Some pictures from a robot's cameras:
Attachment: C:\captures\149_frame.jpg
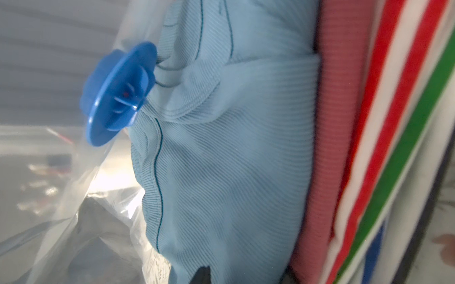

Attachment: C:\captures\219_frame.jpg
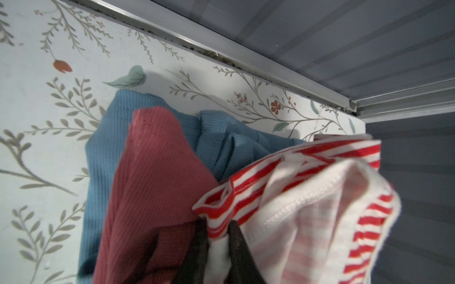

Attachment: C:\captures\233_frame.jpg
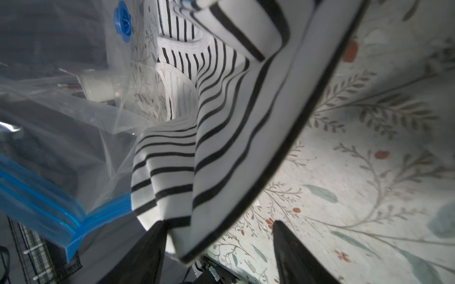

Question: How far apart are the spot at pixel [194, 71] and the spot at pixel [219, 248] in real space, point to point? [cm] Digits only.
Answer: 34.3

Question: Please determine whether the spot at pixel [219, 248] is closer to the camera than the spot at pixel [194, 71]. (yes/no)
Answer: no

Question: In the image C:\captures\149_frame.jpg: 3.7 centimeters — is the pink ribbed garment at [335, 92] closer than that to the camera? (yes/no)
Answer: no

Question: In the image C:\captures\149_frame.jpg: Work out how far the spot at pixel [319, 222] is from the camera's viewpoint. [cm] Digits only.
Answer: 8.1

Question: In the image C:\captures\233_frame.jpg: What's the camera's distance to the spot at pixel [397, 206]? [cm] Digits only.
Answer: 9.8

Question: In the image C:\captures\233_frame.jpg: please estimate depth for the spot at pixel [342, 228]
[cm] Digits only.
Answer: 12.8

